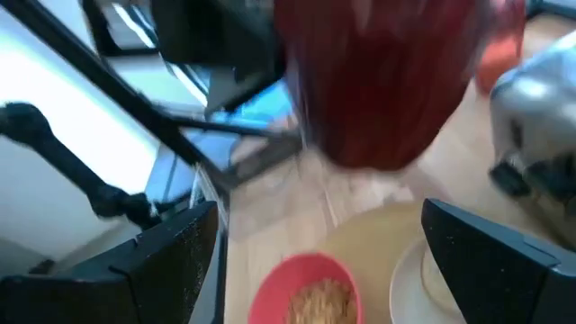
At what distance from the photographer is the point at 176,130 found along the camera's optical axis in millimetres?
597

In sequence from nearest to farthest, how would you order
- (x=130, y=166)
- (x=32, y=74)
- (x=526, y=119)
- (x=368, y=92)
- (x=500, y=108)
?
(x=368, y=92) < (x=526, y=119) < (x=500, y=108) < (x=32, y=74) < (x=130, y=166)

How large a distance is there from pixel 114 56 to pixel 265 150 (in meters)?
0.595

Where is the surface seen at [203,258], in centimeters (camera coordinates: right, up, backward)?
(-2.9, -3.1, -9.4)

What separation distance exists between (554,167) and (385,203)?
247 mm

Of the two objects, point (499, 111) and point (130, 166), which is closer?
point (499, 111)

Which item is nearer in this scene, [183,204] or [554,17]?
[554,17]

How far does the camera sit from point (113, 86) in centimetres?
50.6

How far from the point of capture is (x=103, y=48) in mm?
142

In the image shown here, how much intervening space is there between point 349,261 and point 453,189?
18.4cm

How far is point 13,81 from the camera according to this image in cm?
214.0

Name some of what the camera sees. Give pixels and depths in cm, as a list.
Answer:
- apple [378,81]: 8.5 cm

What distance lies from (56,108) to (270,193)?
2579 millimetres

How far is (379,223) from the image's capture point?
1.466ft

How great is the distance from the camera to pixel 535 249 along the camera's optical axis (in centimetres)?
6.7

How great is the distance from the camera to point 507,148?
12.23 inches

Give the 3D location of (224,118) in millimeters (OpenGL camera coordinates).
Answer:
(-156, 100, -652)

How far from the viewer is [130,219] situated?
72.3cm
